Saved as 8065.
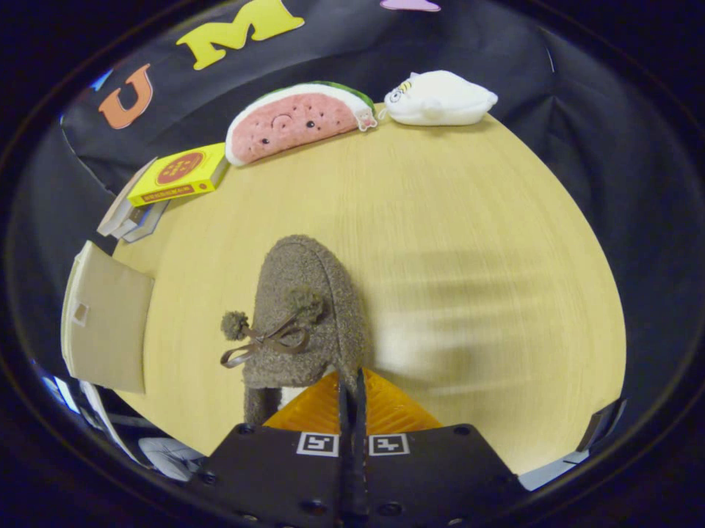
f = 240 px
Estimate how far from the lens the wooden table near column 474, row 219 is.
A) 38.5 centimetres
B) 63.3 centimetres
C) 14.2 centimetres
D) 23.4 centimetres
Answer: D)
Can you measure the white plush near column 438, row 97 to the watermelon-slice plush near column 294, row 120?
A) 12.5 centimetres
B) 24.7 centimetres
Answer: B)
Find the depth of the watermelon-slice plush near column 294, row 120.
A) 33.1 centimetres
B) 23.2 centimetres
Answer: A)
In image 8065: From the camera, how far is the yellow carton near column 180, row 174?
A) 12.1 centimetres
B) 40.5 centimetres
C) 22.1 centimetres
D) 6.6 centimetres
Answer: B)
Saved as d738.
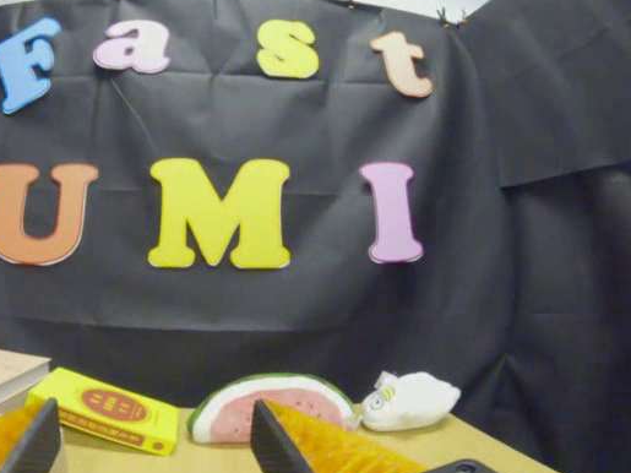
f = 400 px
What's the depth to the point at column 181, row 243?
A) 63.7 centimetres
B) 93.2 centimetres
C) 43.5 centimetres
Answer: B)
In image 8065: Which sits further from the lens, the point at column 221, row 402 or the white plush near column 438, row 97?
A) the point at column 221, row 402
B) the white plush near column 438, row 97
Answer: B)
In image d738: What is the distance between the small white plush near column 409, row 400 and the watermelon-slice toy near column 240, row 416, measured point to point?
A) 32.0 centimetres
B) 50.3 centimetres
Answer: A)
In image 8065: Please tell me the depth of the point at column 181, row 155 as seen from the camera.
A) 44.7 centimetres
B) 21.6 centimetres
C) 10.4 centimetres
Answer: A)
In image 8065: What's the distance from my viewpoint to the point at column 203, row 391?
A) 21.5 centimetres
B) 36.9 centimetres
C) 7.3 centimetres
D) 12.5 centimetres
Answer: A)
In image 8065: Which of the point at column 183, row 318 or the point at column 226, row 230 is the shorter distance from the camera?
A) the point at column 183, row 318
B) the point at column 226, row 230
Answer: A)
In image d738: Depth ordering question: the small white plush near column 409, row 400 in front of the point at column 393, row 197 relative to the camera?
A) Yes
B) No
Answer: A)
